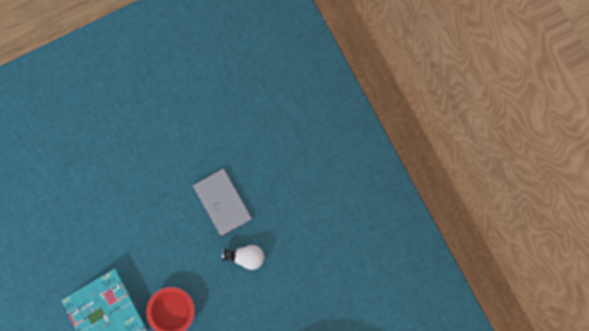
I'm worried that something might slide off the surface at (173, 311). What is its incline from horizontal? 0°
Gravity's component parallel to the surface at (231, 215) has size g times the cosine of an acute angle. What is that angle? 89°
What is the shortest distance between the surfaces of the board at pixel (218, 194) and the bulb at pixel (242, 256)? 1.6cm
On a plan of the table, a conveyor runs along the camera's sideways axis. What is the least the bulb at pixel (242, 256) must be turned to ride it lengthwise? 5°
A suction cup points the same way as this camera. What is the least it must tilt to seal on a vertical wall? 81°
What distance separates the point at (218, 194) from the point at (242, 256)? 8.4cm
